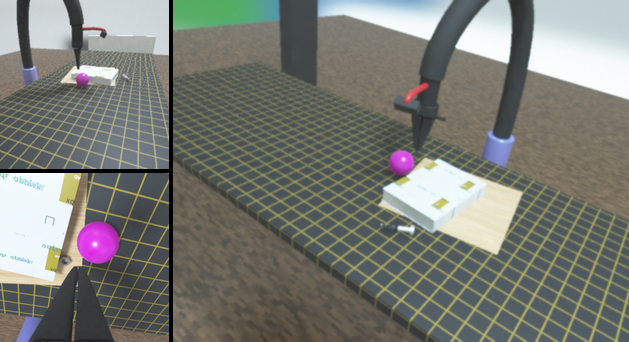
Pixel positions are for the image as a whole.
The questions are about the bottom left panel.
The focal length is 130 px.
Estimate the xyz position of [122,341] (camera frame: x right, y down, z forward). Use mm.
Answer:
(551, 1195, 1869)

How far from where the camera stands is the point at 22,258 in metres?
0.22

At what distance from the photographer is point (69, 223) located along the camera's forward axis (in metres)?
0.23

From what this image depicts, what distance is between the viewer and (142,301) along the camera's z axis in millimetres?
331

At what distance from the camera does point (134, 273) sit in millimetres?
285

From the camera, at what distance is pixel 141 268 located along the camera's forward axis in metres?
0.28

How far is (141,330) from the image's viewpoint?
39.7 cm

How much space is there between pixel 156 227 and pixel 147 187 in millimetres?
71

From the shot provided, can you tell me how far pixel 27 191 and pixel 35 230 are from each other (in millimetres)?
53

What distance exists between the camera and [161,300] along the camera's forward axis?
33.1 cm

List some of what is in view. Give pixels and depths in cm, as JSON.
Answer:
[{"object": "book", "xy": [14, 219], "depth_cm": 18.6}, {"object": "ball", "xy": [98, 242], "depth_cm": 17.6}, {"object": "nut", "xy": [64, 262], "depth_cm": 26.2}]

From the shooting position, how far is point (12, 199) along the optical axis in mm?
173

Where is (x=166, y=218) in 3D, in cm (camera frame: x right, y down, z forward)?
(14.1, -6.7, 22.6)
